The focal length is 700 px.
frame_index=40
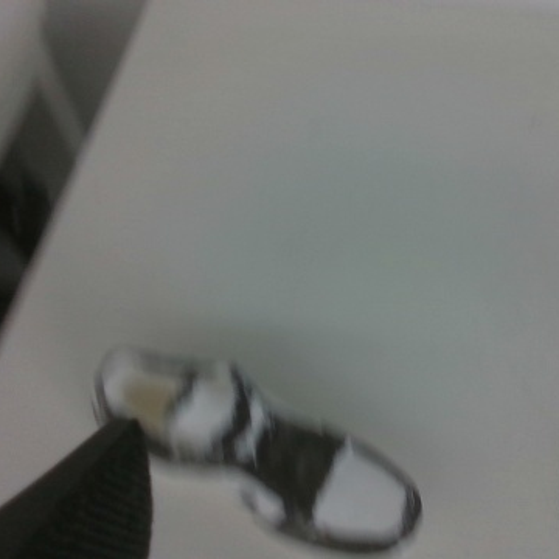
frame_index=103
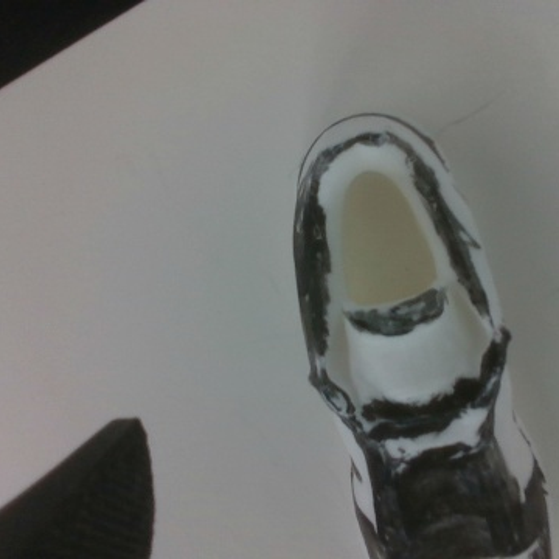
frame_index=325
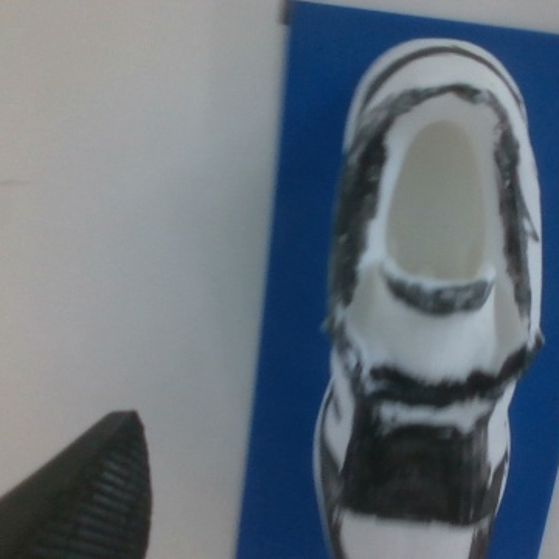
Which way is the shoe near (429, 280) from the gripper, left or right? Right
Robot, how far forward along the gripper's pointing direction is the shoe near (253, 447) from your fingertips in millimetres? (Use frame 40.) 149 mm
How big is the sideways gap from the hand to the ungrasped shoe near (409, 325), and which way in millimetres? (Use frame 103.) 9 mm to the right
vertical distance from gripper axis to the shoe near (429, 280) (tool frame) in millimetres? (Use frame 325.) 18 mm up
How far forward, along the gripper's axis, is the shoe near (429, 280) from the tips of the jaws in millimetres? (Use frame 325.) 33 mm
